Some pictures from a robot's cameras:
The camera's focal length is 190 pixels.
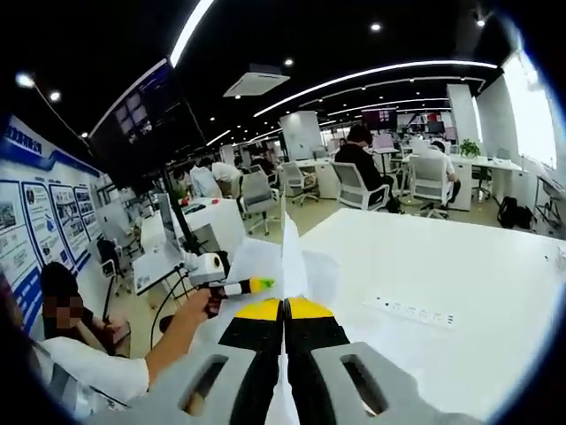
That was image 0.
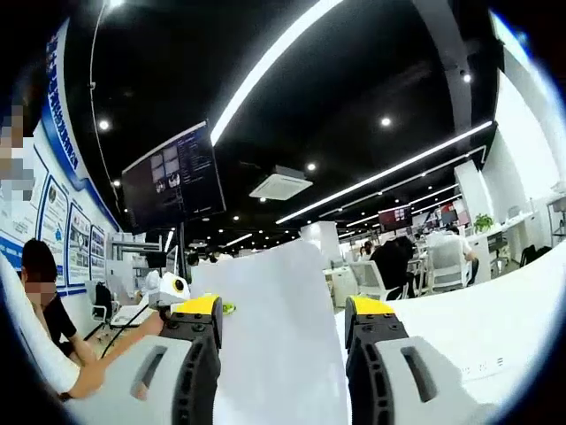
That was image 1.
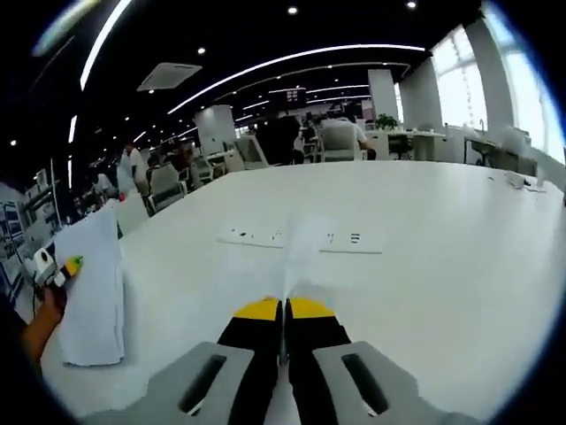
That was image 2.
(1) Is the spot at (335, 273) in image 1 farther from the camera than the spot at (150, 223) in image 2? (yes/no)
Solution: Yes
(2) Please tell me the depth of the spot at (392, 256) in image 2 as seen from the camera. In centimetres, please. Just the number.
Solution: 21.3
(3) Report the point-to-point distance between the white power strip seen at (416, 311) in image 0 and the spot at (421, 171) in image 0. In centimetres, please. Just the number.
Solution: 202.7
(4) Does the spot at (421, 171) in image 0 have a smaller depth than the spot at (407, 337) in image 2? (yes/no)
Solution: No
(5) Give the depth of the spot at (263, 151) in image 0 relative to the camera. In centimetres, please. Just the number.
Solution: 480.5
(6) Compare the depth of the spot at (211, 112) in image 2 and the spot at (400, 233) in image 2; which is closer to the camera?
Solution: spot at (400, 233) in image 2
